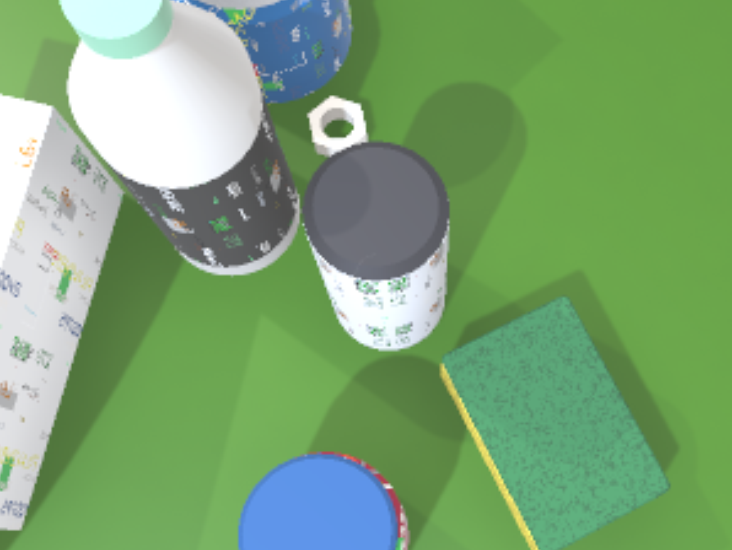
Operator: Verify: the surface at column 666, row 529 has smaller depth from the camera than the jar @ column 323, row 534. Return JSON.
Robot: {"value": false}
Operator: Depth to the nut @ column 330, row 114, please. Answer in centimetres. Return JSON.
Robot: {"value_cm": 53.0}
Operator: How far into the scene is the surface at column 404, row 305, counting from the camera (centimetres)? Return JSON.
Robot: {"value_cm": 42.1}
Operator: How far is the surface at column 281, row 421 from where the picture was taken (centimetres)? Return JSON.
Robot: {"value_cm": 49.9}
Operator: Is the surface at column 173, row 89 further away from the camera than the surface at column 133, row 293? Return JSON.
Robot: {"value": false}
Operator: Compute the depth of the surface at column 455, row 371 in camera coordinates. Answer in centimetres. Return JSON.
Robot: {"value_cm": 46.0}
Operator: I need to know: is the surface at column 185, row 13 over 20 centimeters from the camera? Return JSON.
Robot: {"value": true}
